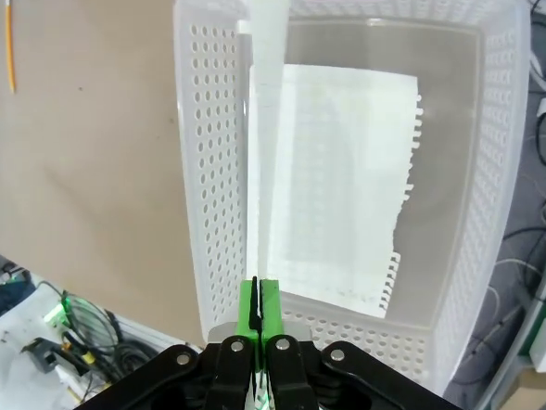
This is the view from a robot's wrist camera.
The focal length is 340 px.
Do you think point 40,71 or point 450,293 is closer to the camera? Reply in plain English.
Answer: Point 450,293 is nearer.
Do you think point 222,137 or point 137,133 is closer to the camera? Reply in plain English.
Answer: Point 222,137 is nearer.
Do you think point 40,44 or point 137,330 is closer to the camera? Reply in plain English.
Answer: Point 40,44 is nearer.
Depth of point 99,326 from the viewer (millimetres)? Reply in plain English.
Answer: Roughly 814 millimetres from the viewpoint.
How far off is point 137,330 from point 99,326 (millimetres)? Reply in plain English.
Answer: roughly 186 millimetres
